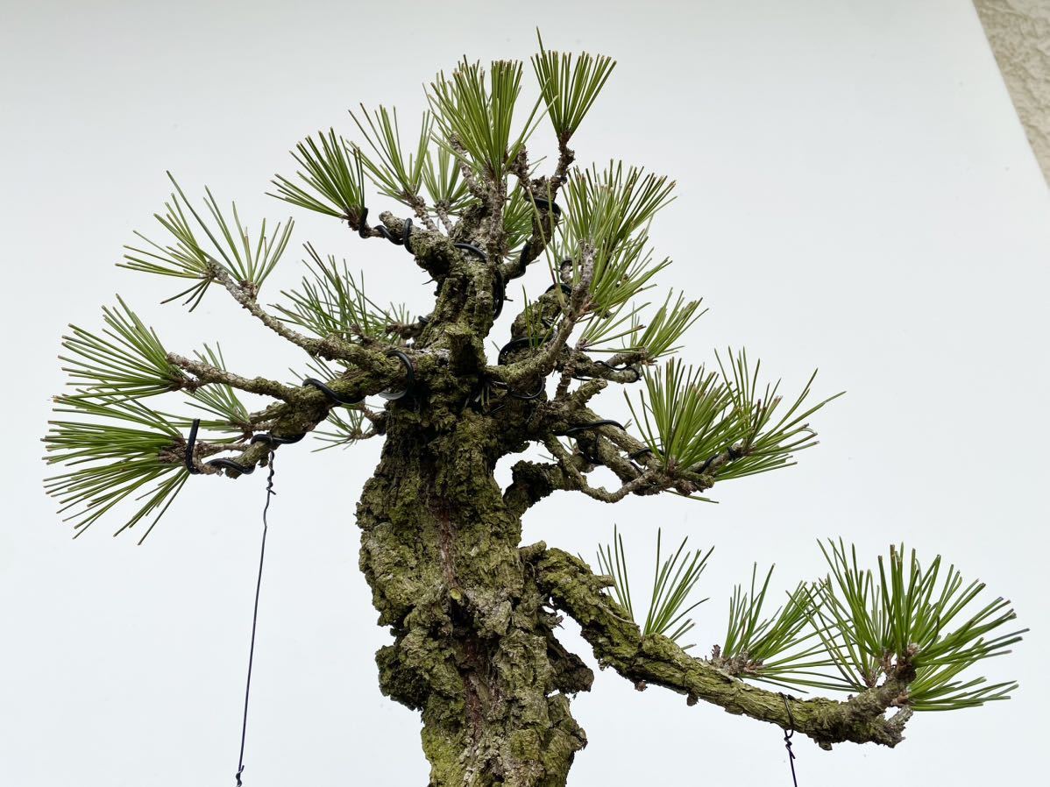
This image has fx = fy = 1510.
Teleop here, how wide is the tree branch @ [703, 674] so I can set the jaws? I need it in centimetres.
Measured across, the tree branch @ [703, 674] comes to 2.4 centimeters.
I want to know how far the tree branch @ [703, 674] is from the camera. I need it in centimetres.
The depth of the tree branch @ [703, 674] is 80.7 centimeters.
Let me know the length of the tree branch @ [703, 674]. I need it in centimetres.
The longest side of the tree branch @ [703, 674] is approximately 21.0 centimeters.
